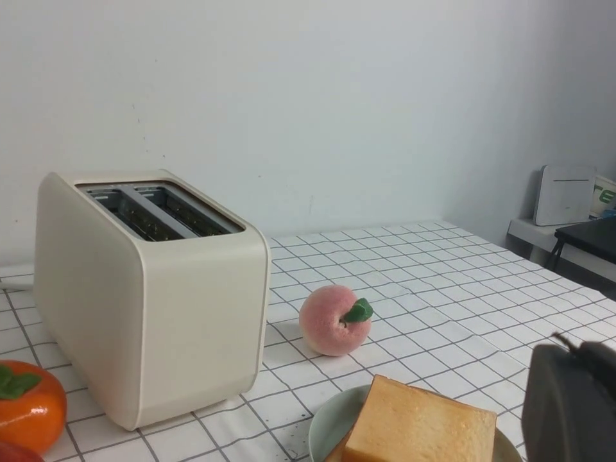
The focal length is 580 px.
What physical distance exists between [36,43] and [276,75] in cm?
31.5

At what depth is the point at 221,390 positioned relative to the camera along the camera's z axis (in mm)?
497

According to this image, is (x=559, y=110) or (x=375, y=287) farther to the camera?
(x=559, y=110)

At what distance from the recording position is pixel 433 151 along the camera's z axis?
3.601ft

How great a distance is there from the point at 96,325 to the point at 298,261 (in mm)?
422

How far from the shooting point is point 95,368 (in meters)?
0.486

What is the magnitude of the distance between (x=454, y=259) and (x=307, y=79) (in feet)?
1.282

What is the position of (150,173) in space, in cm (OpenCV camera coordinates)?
(-15.7, -5.7, 59.3)

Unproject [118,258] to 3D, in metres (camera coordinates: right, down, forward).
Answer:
(-0.140, 0.021, 0.440)

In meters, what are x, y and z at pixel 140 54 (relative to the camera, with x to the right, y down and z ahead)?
(-0.209, -0.221, 0.745)

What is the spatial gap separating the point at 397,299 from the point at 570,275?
621mm

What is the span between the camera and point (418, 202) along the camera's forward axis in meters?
1.129

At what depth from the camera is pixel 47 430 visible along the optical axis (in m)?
0.429

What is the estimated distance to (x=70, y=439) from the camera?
1.518 feet

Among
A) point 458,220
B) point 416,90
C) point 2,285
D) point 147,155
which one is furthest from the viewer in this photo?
point 458,220

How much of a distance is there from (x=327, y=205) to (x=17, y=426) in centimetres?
66.0

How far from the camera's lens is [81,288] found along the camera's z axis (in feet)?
1.648

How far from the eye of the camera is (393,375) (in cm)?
61.1

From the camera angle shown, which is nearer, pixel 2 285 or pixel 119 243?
pixel 119 243

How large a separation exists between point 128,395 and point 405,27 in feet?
2.428

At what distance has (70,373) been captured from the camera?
54.4 centimetres

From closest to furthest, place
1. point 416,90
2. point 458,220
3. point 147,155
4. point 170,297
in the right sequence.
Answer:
point 170,297
point 147,155
point 416,90
point 458,220

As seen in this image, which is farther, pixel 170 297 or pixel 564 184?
pixel 564 184
